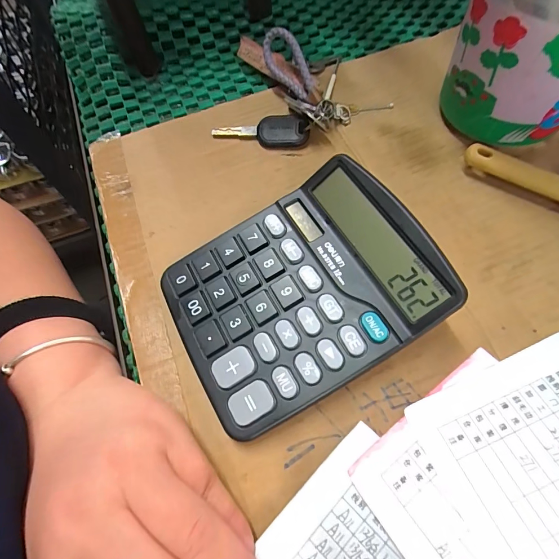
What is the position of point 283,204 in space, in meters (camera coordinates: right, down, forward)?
(0.002, -0.049, 0.228)

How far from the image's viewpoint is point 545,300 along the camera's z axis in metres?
0.22

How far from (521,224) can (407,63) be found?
0.19 metres

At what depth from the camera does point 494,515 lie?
15.4 centimetres

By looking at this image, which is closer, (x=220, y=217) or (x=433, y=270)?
(x=433, y=270)

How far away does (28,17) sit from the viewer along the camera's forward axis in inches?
37.46

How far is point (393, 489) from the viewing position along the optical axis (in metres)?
0.16

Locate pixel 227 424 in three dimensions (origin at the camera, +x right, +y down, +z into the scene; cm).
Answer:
(-2.7, 7.5, 18.1)

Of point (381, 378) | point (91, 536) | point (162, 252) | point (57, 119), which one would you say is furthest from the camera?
point (57, 119)

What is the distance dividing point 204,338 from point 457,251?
17.6 centimetres

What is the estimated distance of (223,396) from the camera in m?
0.18

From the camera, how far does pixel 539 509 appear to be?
0.15 m

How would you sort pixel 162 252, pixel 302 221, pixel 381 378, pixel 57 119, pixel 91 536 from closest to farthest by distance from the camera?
pixel 91 536, pixel 381 378, pixel 302 221, pixel 162 252, pixel 57 119

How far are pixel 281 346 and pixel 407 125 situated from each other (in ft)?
0.71

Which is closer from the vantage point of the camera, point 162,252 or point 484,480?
point 484,480

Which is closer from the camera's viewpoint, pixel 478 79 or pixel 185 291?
pixel 185 291

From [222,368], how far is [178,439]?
41 mm

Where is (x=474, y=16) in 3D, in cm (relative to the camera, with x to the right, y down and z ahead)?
(12.5, -16.9, 22.3)

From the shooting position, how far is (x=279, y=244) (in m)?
0.22

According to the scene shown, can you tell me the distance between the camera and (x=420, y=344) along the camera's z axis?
0.21m

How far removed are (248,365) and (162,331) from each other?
0.07m

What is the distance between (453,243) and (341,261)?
0.09 m

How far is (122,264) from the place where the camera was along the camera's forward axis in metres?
0.24
